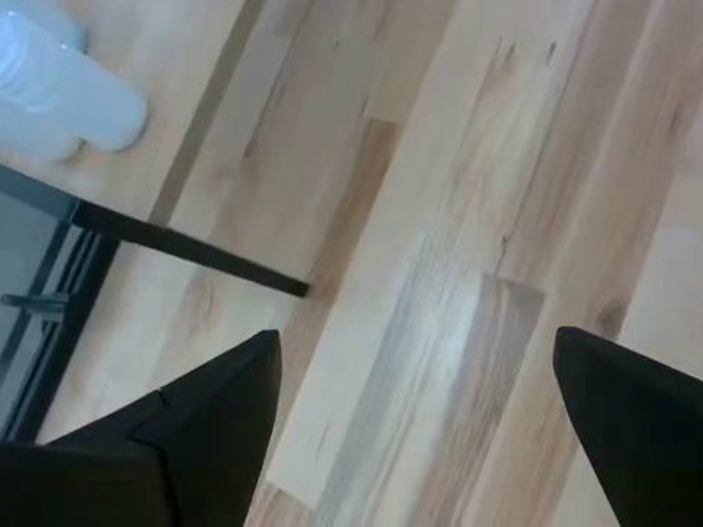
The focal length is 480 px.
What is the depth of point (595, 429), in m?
0.089
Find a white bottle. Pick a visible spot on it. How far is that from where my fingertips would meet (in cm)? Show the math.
Where the fingertips would meet: at (417, 351), depth ≈ 11.0 cm
White bottle: at (38, 73), depth ≈ 18.4 cm
Forward = object depth - fingertip depth = 18.4 - 11.0 = 7.4 cm
Right of the fingertips ≈ -14.2 cm
Down from the fingertips ≈ -9.5 cm
Total distance = √(forward² + right² + down²) = √(7.4² + (-14.2)² + (-9.5)²) = 18.6 cm
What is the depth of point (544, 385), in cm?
27.6
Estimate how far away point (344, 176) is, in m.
0.356
